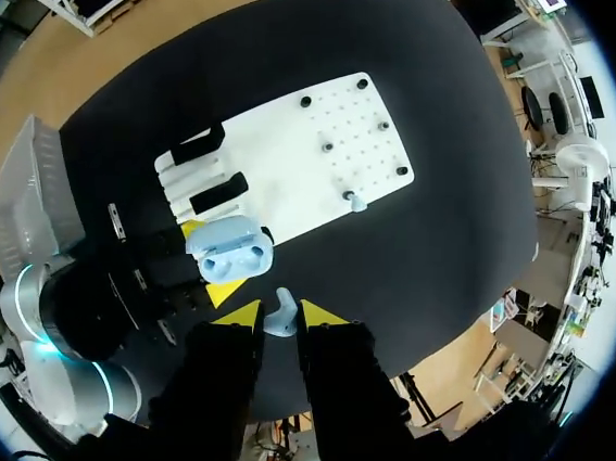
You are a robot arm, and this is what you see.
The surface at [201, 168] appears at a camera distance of 23.9cm.
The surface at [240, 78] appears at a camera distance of 23.1cm.
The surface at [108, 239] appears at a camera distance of 23.7cm.
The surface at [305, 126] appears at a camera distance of 24.8cm.
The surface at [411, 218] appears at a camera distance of 29.3cm.
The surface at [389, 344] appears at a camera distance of 32.9cm.
